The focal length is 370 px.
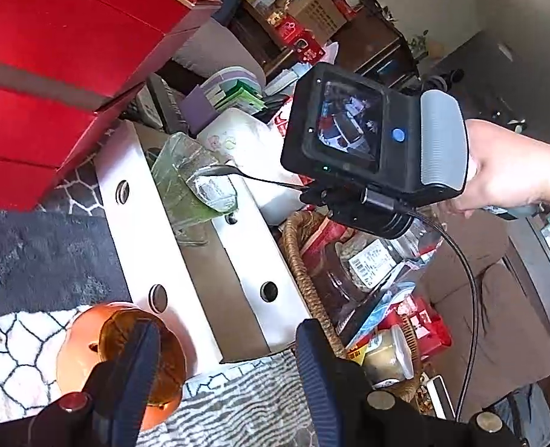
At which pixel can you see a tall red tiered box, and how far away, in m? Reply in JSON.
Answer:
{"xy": [19, 29], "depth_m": 0.138}

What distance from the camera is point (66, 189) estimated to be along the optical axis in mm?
313

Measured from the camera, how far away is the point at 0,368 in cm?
17.6

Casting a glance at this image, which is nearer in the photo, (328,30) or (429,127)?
(429,127)

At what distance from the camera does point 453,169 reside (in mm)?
228

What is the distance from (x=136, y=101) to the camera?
480 mm

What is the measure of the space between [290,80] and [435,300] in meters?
1.451

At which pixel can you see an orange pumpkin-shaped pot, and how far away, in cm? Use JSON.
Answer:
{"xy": [76, 356], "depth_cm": 18.8}

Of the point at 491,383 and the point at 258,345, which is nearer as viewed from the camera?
the point at 258,345

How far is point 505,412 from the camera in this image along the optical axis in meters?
1.489

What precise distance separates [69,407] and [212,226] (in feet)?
1.385

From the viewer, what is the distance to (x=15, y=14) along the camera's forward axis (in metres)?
0.129

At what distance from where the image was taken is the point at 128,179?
329 mm

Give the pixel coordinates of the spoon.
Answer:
(230, 172)

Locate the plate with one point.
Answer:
(194, 187)

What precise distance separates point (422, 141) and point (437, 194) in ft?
0.129

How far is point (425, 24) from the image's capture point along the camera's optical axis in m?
2.771

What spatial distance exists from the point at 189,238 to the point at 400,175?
26.3cm

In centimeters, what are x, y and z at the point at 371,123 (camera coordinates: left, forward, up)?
(-6.8, 24.9, 6.9)

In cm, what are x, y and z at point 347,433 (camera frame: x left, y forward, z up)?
(-1.8, 7.3, -4.7)

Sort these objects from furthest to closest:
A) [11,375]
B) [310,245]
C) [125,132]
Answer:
[310,245]
[125,132]
[11,375]
